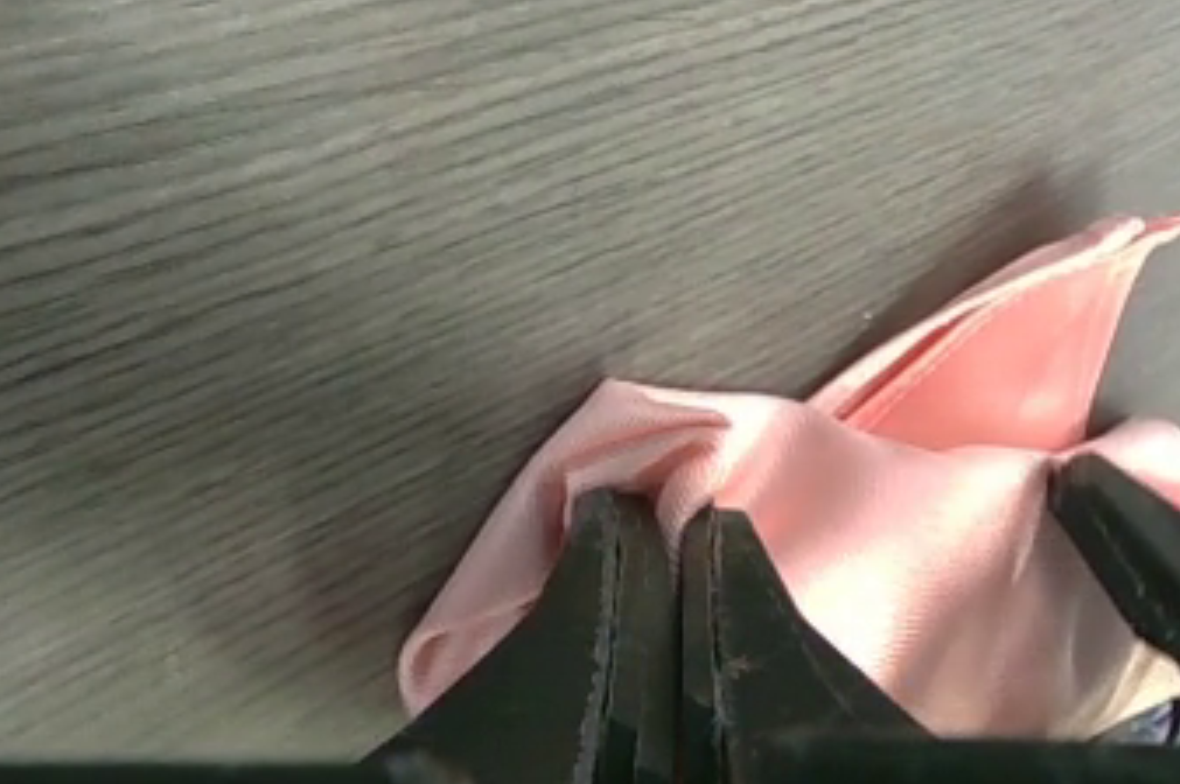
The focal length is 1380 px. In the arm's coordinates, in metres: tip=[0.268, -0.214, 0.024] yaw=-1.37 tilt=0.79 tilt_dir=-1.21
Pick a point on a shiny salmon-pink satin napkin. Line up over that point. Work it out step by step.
Shiny salmon-pink satin napkin: at (894, 491)
Where the gripper would land: (612, 474)
Gap right in the image ≈ 0.040 m
Gap up in the image ≈ -0.028 m
Image right, in the arm's axes = (cos(yaw), sin(yaw)) = (cos(-1.37), sin(-1.37)) = (0.199, -0.980)
Image up, in the arm's axes = (-sin(yaw), cos(yaw)) = (0.980, 0.199)
Move = gap right × image right + gap up × image up = 0.040 × (0.199, -0.980) + (-0.028) × (0.980, 0.199) = (-0.019, -0.045) m
New position = tip + move = (0.268, -0.214) + (-0.019, -0.045) = (0.249, -0.259) m
Distance to move = √((-0.019)² + (-0.045)²) = 0.049 m
Lined up before moving (within 0.02 m)? 0.049 ≥ 0.02, so no
